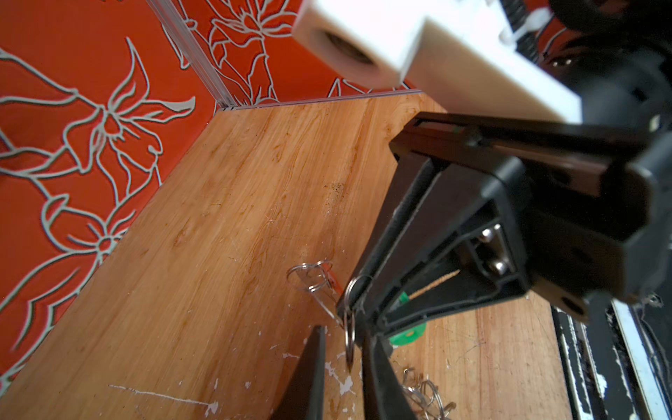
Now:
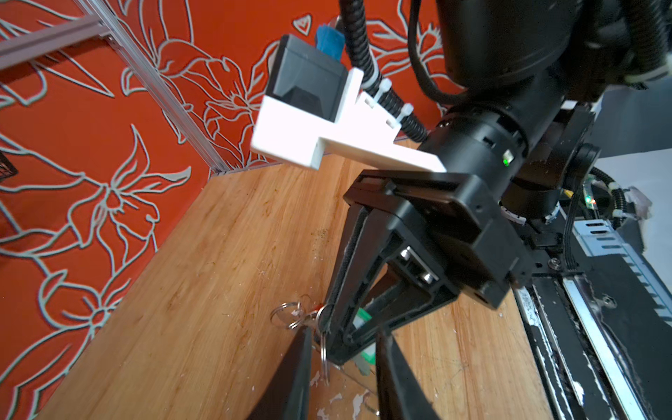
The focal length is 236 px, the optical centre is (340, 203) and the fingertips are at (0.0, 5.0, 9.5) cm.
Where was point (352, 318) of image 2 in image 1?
[394, 300]
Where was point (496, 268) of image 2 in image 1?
[632, 279]
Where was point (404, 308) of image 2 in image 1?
[455, 296]
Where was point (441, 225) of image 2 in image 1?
[555, 205]
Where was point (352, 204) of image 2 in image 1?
[404, 153]
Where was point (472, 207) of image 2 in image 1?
[660, 187]
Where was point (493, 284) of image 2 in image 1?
[605, 294]
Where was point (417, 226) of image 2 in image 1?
[520, 199]
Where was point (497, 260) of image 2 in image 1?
[641, 269]
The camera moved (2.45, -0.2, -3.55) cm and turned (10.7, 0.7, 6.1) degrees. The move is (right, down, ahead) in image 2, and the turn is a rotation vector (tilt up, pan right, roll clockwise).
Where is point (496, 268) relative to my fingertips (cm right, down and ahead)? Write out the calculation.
In image 1: (632, 279)
Lens distortion: small
Without the rotation = (632, 279) rotated by (-10.7, -0.7, -6.1) degrees = (653, 295)
Disparity in x = 653 - 496 = 157 px
Pixels from centre = 653 - 340 = 313 px
Depth = (focal length * move right - pixels from centre * move ahead) / disparity = (236 * 2.45 - 313 * (-3.55)) / 157 = (578.2 - (-1111.15)) / 157 = 1689.35 / 157 = 10.8 cm
Right of the camera ~ 7.2 cm
Down from the camera ~ 2.8 cm
Offset = (right, down, depth) - fingertips = (7.2, 2.8, 10.8) - (0.0, 5.0, 9.5) = (7.2, -2.2, 1.3) cm
Between the fingers? no
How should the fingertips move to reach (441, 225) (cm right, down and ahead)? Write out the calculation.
In image 1: (555, 205)
Lens distortion: small
Without the rotation = (555, 205) rotated by (-10.7, -0.7, -6.1) degrees = (553, 226)
Disparity in x = 553 - 441 = 112 px
Pixels from centre = 553 - 340 = 213 px
Depth = (focal length * move right - pixels from centre * move ahead) / disparity = (236 * 2.45 - 213 * (-3.55)) / 112 = (578.2 - (-756.15)) / 112 = 1334.35 / 112 = 11.9 cm
Right of the camera = (x - centre x) * depth / focal length = (441 - 340) * 11.9 / 236 = 5.1 cm
Down from the camera = (y - centre y) * depth / focal length = (225 - 203) * 11.9 / 236 = 1.1 cm
Offset = (right, down, depth) - fingertips = (5.1, 1.1, 11.9) - (0.0, 5.0, 9.5) = (5.1, -3.9, 2.4) cm
Between the fingers? no
